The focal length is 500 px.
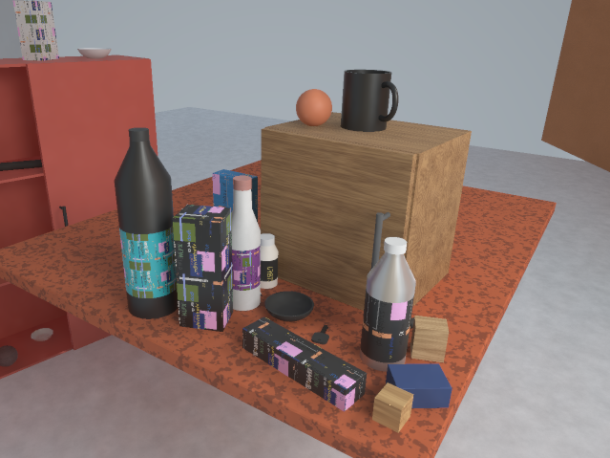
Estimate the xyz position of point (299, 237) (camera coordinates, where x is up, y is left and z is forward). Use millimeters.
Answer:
(-16, 11, 920)

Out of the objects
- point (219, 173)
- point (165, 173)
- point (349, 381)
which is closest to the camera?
point (349, 381)

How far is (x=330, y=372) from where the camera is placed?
2.197 feet

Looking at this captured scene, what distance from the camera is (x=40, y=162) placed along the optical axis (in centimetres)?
152.9

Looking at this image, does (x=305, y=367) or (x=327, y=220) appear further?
(x=327, y=220)

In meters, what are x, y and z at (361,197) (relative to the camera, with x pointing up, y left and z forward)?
(0.051, -0.091, 0.818)

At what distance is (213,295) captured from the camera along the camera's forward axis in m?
0.784

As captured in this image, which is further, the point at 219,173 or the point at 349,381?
the point at 219,173

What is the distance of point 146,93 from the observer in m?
1.650

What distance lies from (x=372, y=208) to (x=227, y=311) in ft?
0.954

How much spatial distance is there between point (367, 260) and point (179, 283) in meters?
0.310

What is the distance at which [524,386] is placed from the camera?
167.8 centimetres

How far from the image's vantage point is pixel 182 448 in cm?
135.6

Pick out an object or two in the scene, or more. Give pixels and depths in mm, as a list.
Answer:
- bottle (244, 248): 826 mm
- ball (313, 107): 889 mm
- block (392, 407): 619 mm

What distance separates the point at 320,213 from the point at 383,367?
11.09 inches

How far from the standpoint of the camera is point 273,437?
4.638 ft

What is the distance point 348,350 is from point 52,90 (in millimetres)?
1193

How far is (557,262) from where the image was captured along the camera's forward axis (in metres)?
2.580
